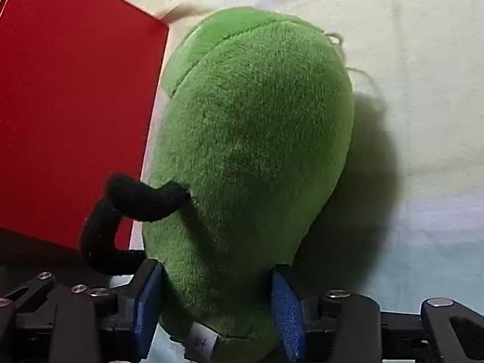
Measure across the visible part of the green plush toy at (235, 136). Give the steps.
Real size ≈ 9.9 cm
Endpoints: (165, 328), (281, 15)
Size in the image = √((281 − 165)² + (328 − 15)²) = 334 px
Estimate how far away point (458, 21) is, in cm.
16.3
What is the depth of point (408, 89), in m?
0.174
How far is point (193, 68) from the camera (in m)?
0.131
